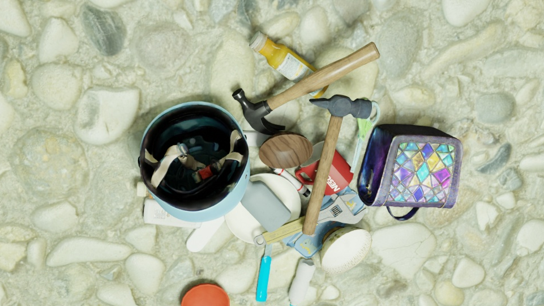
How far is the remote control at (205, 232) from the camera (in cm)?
124.2
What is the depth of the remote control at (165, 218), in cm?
120.0
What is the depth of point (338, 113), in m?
1.102
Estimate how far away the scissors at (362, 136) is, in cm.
118.0
